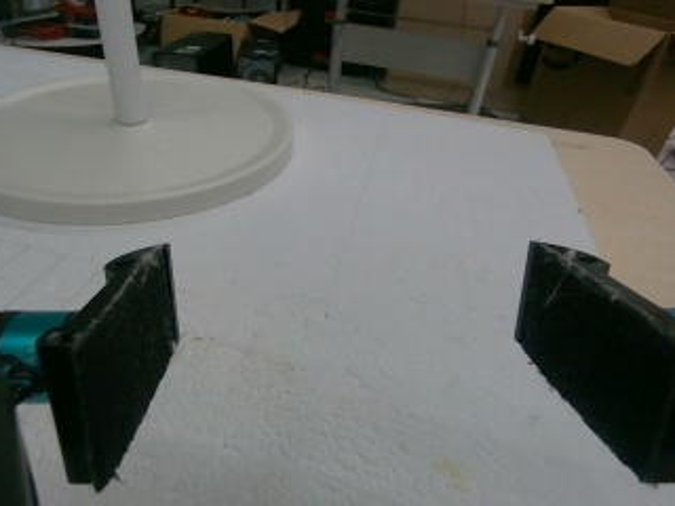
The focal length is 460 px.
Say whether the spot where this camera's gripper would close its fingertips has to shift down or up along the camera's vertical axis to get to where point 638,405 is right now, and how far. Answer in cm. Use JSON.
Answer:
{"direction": "down", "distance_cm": 1.7}

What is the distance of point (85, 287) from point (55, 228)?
0.049m

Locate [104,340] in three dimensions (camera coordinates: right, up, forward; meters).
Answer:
(-0.035, -0.013, 0.065)

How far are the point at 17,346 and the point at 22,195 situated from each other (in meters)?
0.174

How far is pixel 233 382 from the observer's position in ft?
0.485

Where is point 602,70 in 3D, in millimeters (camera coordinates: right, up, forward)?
(996, 691, 1811)

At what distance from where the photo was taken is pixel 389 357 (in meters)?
0.165

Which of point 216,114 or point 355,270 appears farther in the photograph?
point 216,114

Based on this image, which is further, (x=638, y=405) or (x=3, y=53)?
(x=3, y=53)

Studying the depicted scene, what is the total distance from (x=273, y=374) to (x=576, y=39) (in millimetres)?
2042

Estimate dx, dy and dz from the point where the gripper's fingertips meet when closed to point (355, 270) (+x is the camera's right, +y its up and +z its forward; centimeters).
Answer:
(0.8, -0.2, 9.0)

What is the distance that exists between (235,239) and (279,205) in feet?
0.124

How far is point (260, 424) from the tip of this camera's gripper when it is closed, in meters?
0.057

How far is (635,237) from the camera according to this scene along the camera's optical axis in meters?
0.291

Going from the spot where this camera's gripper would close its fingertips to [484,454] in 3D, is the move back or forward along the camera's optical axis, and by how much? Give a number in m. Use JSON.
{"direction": "forward", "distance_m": 0.027}

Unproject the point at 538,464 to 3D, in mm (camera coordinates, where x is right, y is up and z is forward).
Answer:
(59, -62, 139)

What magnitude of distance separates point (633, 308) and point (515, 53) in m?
2.518

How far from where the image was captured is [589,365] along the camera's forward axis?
0.268 ft

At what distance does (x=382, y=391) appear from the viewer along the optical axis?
0.503 feet

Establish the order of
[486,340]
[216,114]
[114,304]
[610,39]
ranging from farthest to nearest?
[610,39] → [216,114] → [486,340] → [114,304]

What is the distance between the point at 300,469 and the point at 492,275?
12.6cm

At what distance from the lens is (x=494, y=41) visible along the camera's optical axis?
167.0cm

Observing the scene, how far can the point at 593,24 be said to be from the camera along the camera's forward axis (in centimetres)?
173.0

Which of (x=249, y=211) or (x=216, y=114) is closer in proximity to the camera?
(x=249, y=211)

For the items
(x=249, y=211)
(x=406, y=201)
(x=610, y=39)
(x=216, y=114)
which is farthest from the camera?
(x=610, y=39)

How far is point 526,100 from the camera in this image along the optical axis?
2.196 metres

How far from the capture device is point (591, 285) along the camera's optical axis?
3.17 inches
